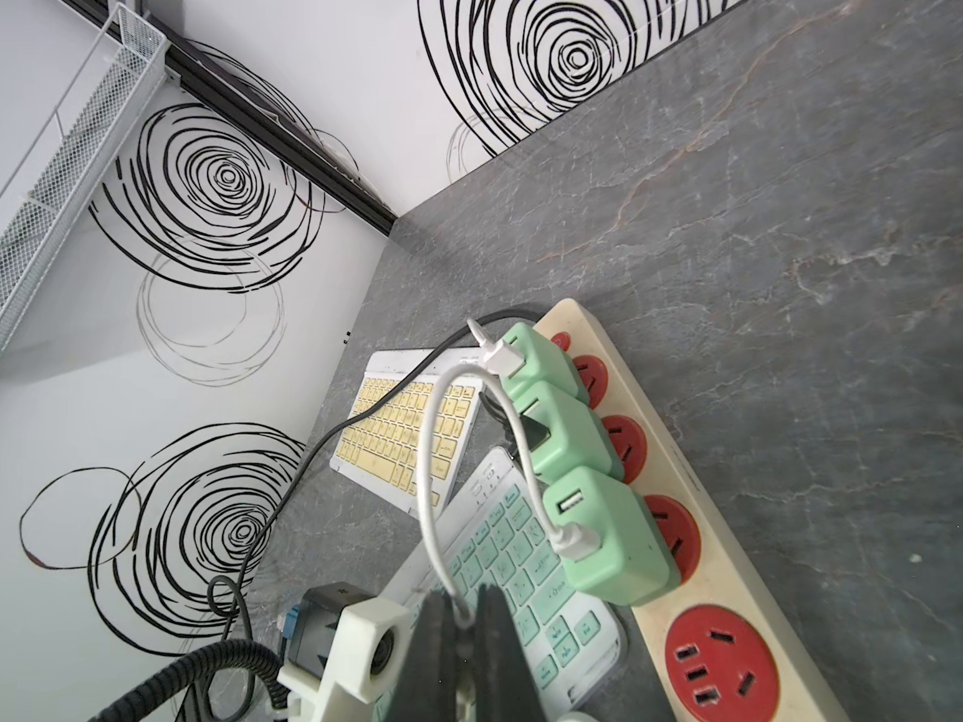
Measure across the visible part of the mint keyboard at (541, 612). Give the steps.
True size ≈ 14.6 cm
Opposite edges: (461, 488), (592, 689)
Apparent size = √((592 - 461)² + (689 - 488)²) = 240 px
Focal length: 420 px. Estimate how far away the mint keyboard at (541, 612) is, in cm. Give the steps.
Distance from the camera = focal length · true size / apparent size = 420 · 14.6 / 240 = 25.6 cm
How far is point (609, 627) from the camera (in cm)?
20.5
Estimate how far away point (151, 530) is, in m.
0.574
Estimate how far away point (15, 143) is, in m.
0.495
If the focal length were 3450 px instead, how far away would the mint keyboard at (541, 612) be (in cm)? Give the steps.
Distance from the camera = focal length · true size / apparent size = 3450 · 14.6 / 240 = 209.9 cm
